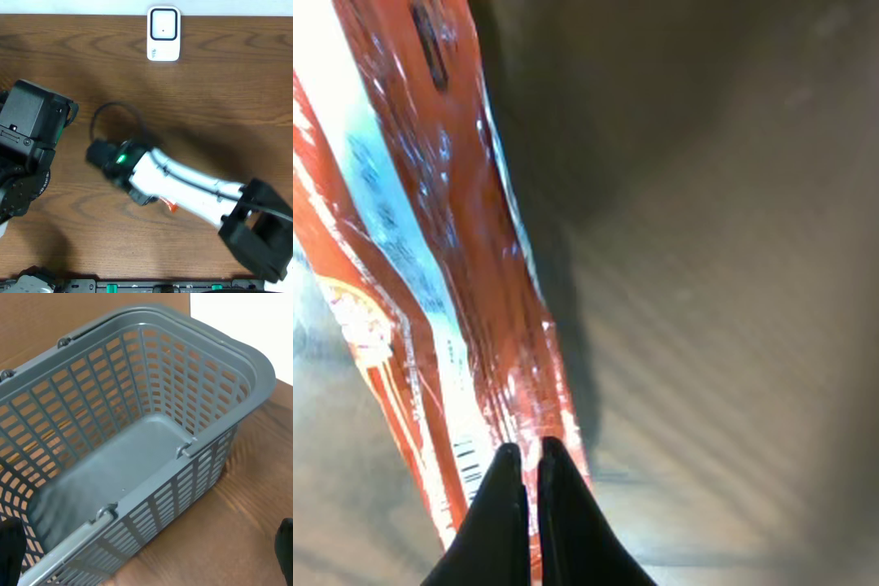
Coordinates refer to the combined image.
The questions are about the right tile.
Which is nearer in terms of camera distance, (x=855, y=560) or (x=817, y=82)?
(x=817, y=82)

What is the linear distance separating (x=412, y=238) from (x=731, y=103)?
8.4 centimetres

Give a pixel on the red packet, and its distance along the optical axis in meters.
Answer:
[438,244], 0.110 meters

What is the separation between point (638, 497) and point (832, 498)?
100 mm

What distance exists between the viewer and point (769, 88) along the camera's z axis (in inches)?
5.35

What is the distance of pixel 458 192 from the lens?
0.109 m

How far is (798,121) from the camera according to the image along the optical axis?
0.144 metres

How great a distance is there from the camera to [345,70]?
91 millimetres

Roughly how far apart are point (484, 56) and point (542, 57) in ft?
0.042

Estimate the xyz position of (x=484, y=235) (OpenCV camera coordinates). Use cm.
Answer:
(-2.3, -1.3, 11.5)

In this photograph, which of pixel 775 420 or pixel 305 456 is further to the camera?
pixel 775 420

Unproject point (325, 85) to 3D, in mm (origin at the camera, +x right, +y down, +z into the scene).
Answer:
(-48, -38, 91)

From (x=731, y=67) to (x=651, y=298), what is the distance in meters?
0.062

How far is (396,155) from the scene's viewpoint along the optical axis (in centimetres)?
10.0

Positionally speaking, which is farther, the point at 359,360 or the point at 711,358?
the point at 711,358

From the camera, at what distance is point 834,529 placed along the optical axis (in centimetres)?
25.1

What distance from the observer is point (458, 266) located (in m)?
0.114

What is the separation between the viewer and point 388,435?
139 millimetres
